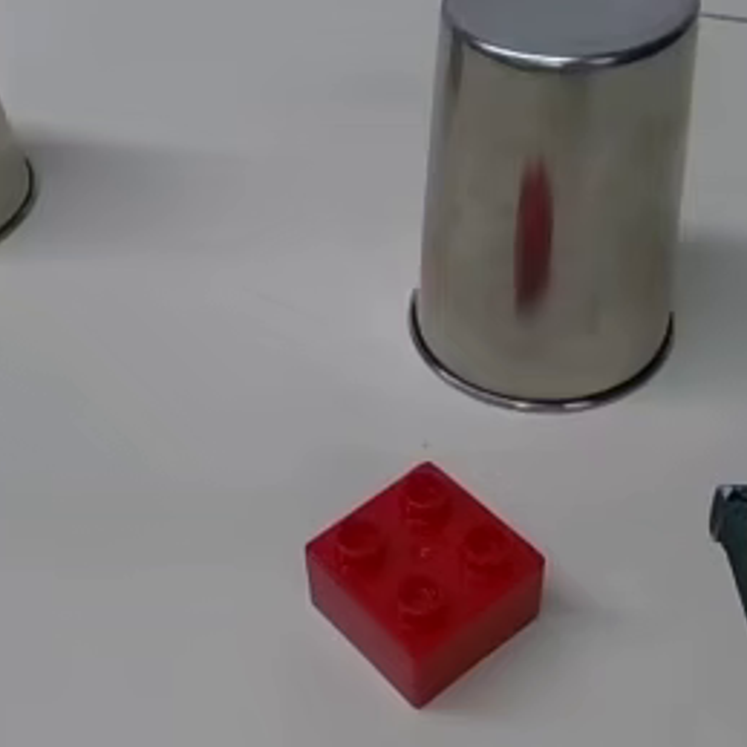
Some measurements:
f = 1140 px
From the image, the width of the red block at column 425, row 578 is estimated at 1.3 inches.
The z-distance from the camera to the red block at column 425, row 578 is 7.6 inches.
